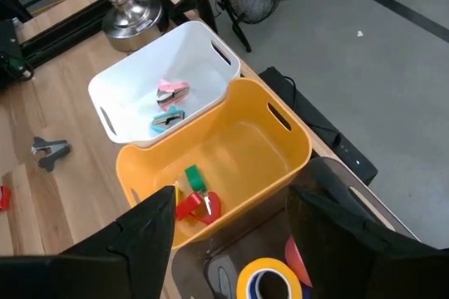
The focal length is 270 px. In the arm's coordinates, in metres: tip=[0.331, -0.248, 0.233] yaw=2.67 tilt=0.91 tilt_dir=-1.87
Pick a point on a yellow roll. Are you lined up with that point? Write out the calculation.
Yellow roll: at (264, 265)
Spot straight below the gripper: (261, 260)
Error right in the picture ≈ 0.003 m
Error up in the picture ≈ -0.005 m
Picture right, in the arm's axes = (cos(yaw), sin(yaw)) = (cos(2.67), sin(2.67)) = (-0.891, 0.454)
Picture up, in the arm's axes = (-sin(yaw), cos(yaw)) = (-0.454, -0.891)
Move = error right × picture right + error up × picture up = 0.003 × (-0.891, 0.454) + (-0.005) × (-0.454, -0.891) = (0.000, 0.006) m
Goal = tip + move = (0.331, -0.248) + (0.000, 0.006) = (0.331, -0.242) m
Length of the move = √(0.000² + 0.006²) = 0.006 m
Lined up (within 0.02 m)? 0.006 < 0.02, so yes
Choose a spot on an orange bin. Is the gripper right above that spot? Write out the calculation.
Orange bin: at (246, 144)
Spot straight below the gripper: (261, 260)
Error right in the picture ≈ -0.009 m
Error up in the picture ≈ 0.158 m
Picture right, in the arm's axes = (cos(yaw), sin(yaw)) = (cos(2.67), sin(2.67)) = (-0.891, 0.454)
Picture up, in the arm's axes = (-sin(yaw), cos(yaw)) = (-0.454, -0.891)
Move = error right × picture right + error up × picture up = -0.009 × (-0.891, 0.454) + 0.158 × (-0.454, -0.891) = (-0.064, -0.145) m
Goal = tip + move = (0.331, -0.248) + (-0.064, -0.145) = (0.267, -0.393) m
Length of the move = √((-0.064)² + (-0.145)²) = 0.158 m
Lined up (within 0.02 m)? 0.158 ≥ 0.02, so no
